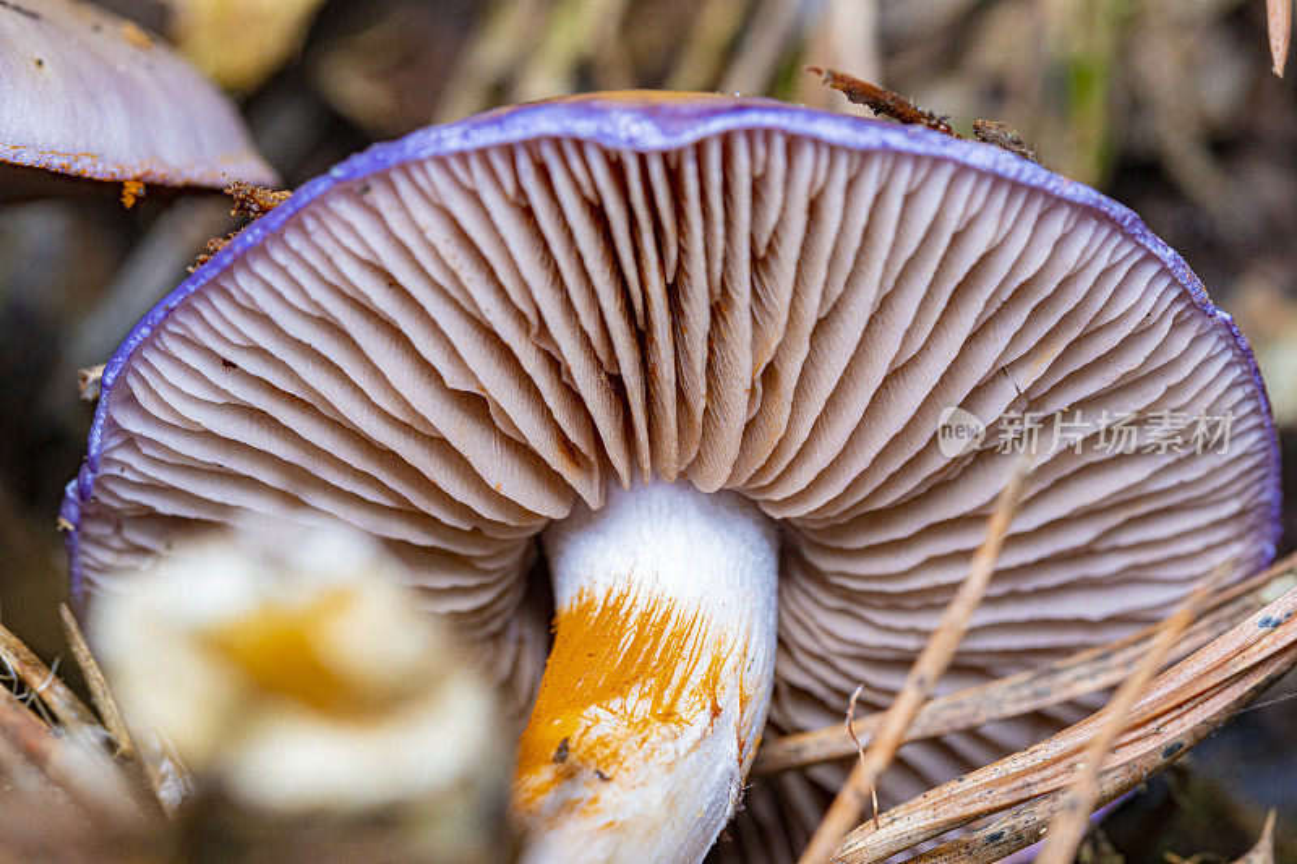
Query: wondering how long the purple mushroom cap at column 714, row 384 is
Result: 5.5 cm
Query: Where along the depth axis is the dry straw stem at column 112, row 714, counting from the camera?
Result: 8.4 cm
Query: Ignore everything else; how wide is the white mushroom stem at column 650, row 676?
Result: 1.1 cm
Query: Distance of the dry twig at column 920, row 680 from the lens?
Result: 7.3 cm
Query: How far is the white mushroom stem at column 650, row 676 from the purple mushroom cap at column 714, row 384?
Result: 1.5 cm
